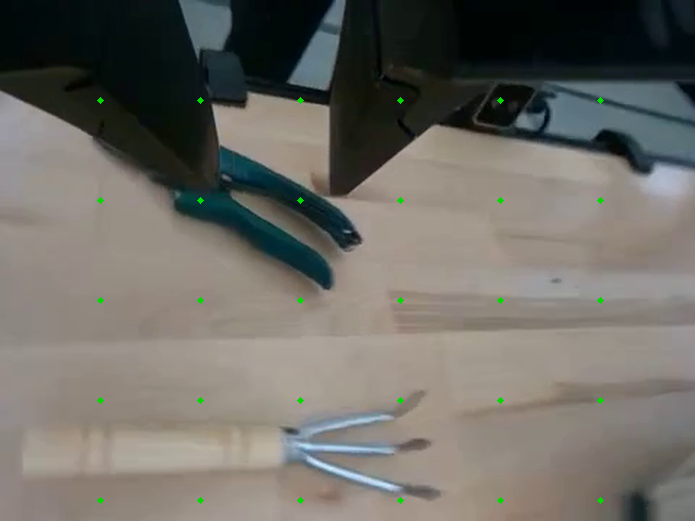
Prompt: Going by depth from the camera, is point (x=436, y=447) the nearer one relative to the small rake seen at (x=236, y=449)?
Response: No

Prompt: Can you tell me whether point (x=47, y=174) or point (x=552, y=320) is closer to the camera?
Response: Point (x=47, y=174)

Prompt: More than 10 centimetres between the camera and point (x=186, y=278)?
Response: Yes

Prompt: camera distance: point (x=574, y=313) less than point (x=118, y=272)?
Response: No

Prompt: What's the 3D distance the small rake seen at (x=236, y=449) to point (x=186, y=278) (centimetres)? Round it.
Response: 9 centimetres

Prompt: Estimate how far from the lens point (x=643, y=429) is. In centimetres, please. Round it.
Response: 29 centimetres

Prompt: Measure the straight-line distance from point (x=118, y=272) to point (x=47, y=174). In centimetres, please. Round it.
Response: 7 centimetres

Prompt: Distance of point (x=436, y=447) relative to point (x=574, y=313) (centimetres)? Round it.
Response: 16 centimetres

